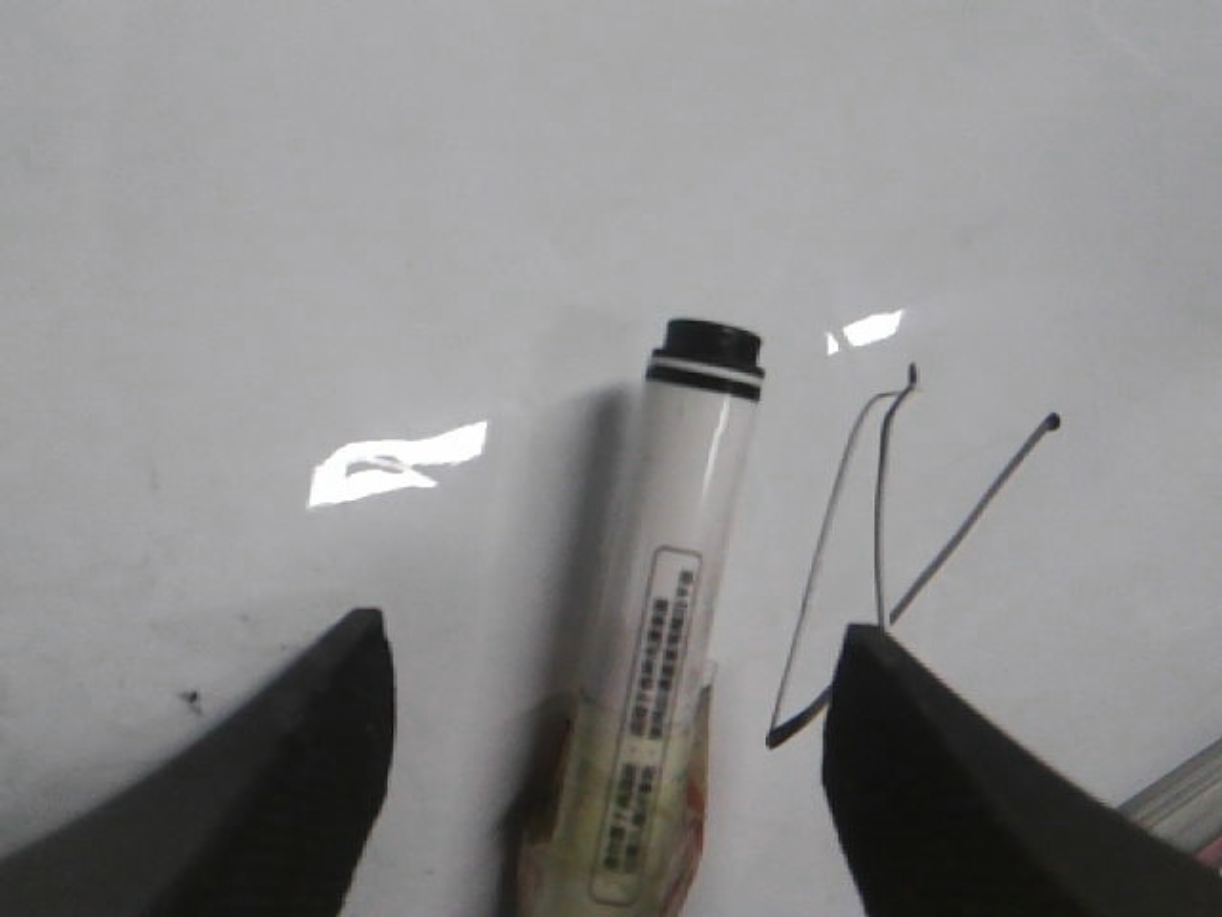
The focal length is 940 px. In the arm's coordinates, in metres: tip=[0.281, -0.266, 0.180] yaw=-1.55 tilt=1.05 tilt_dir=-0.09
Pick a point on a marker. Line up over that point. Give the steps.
Marker: pixel (678, 572)
Where the gripper would land: (609, 688)
Error right in the image ≈ 0.005 m
Error up in the image ≈ 0.010 m
Image right, in the arm's axes = (cos(yaw), sin(yaw)) = (cos(-1.55), sin(-1.55)) = (0.021, -1.000)
Image up, in the arm's axes = (-sin(yaw), cos(yaw)) = (1.000, 0.021)
Move = error right × image right + error up × image up = 0.005 × (0.021, -1.000) + 0.010 × (1.000, 0.021) = (0.010, -0.005) m
New position = tip + move = (0.281, -0.266) + (0.010, -0.005) = (0.291, -0.271) m
Length of the move = √(0.010² + (-0.005)²) = 0.011 m
Already lined up (within 0.02 m)? 0.011 < 0.02, so yes
